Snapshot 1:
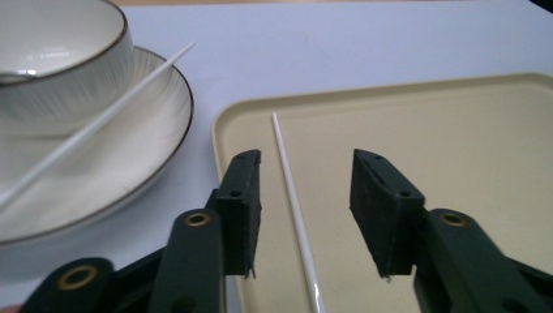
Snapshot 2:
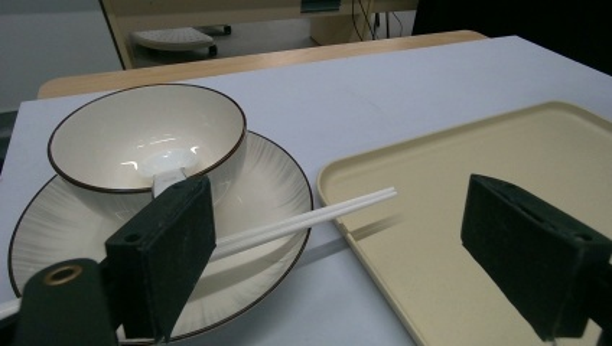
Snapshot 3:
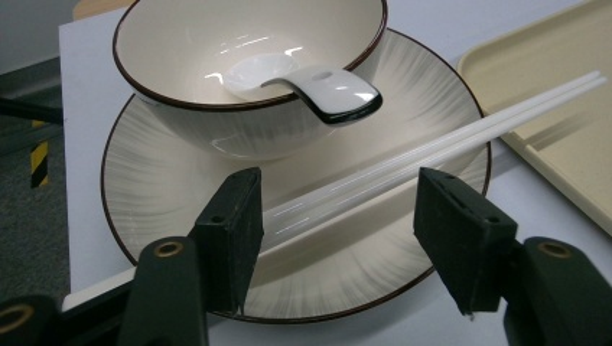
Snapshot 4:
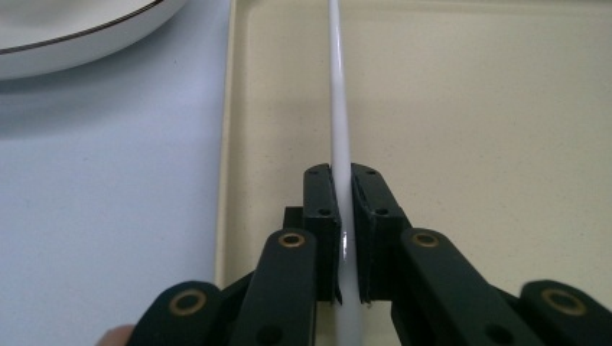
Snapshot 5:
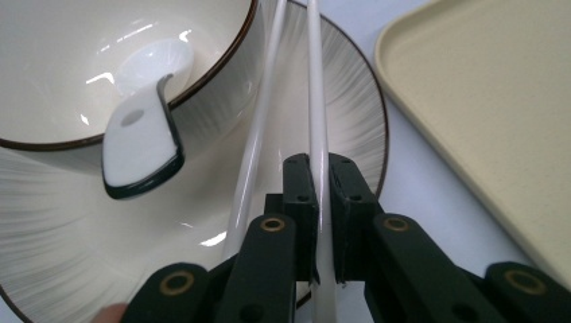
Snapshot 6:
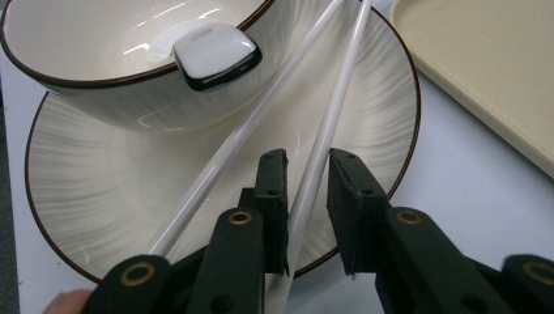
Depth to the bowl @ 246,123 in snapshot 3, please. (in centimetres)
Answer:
10.8
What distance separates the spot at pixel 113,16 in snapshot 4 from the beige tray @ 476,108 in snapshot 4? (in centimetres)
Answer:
18.5
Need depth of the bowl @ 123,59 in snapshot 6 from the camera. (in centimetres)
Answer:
14.1
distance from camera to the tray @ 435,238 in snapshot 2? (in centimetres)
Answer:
23.6
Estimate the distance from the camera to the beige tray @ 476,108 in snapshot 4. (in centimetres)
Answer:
14.8
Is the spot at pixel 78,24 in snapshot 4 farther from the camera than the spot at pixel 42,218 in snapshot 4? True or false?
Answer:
true
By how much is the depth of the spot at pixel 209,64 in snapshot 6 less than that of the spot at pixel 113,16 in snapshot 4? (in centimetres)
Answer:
9.5
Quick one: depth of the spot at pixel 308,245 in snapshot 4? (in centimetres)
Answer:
6.7
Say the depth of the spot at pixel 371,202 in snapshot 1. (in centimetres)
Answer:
8.7
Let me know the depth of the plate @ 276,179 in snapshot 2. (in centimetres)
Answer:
25.1
